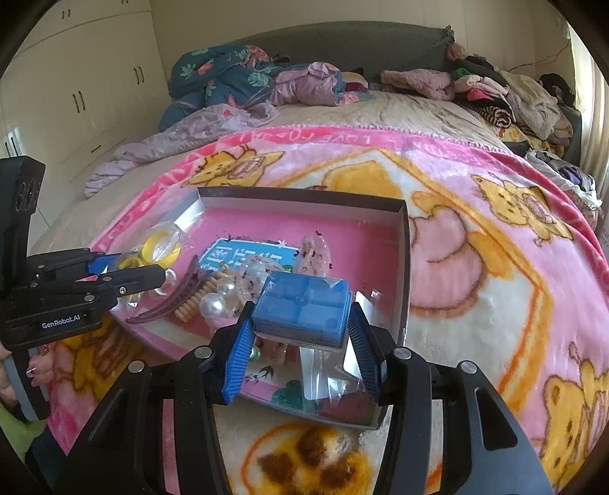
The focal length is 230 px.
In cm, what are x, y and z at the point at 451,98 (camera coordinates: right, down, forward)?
(94.6, -96.5, 101.9)

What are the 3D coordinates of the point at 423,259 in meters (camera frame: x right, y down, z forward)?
(0.129, 0.010, 0.225)

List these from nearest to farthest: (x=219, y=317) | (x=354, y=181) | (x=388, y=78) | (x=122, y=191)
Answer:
(x=219, y=317)
(x=354, y=181)
(x=122, y=191)
(x=388, y=78)

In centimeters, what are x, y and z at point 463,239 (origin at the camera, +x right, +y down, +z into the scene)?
(19.4, -1.3, 23.3)

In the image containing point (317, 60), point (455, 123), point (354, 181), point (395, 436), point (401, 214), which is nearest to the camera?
point (395, 436)

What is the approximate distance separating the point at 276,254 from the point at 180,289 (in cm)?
10.7

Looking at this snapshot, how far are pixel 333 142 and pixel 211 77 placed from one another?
0.974 m

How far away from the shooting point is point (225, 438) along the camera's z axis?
12.3cm

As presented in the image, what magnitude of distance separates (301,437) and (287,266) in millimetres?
159

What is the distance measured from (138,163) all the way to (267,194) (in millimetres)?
836

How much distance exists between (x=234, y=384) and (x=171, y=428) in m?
0.138

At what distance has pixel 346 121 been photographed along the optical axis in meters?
0.684

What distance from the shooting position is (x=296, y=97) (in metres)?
1.010

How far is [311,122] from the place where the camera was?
27.95 inches

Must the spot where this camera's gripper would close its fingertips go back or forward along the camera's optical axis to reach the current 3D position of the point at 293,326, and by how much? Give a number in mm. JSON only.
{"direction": "back", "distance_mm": 31}

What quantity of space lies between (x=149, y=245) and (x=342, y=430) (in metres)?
0.200

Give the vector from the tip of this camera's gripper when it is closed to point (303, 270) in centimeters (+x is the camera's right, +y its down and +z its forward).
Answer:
(0.0, -2.0, 6.0)

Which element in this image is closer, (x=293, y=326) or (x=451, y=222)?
(x=293, y=326)

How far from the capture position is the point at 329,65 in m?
0.863

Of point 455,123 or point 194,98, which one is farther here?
point 194,98

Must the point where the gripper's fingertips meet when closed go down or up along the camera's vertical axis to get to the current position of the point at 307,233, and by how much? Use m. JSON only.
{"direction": "up", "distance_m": 0.055}

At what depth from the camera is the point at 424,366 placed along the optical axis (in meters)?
0.064

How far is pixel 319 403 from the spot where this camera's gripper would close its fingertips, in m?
0.073

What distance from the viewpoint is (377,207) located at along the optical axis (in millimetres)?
256

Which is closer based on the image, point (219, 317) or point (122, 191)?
point (219, 317)

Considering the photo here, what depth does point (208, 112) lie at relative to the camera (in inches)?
30.92

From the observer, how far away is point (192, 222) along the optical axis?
326 millimetres
